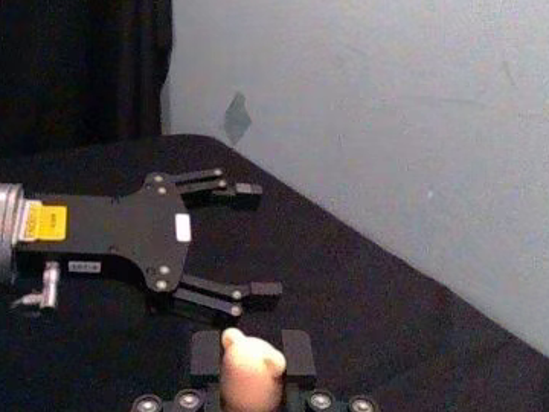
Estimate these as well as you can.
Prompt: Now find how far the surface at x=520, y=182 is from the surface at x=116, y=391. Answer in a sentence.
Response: My estimate is 0.343 m.

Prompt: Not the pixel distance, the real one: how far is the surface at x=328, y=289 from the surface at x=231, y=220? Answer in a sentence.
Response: My estimate is 0.151 m.

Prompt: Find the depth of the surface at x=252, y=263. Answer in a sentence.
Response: The surface at x=252, y=263 sits about 0.575 m away.

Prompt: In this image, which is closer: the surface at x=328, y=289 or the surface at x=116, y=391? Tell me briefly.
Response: Closer: the surface at x=116, y=391

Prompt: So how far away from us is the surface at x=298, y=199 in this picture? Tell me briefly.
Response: Depth: 0.708 m.

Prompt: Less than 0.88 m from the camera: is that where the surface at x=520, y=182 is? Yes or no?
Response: yes

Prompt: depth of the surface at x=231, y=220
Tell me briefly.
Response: Around 0.648 m.

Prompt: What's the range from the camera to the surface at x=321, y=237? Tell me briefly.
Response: About 0.629 m from the camera.

